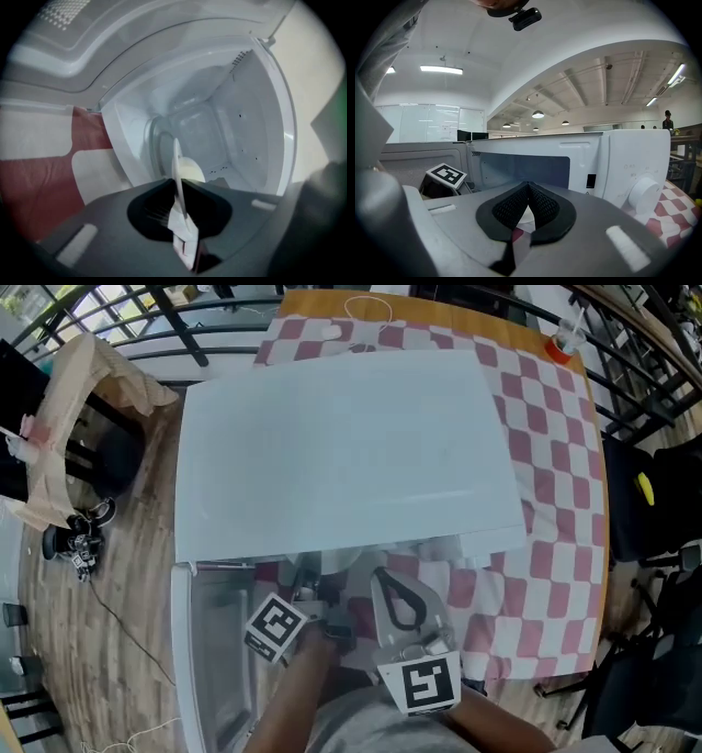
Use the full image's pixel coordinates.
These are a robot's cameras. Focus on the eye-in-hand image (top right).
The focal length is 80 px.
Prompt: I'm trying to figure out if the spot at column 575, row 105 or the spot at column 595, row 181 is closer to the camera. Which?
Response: spot at column 595, row 181

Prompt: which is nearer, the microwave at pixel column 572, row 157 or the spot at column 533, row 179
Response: microwave at pixel column 572, row 157

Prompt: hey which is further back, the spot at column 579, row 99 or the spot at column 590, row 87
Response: spot at column 579, row 99

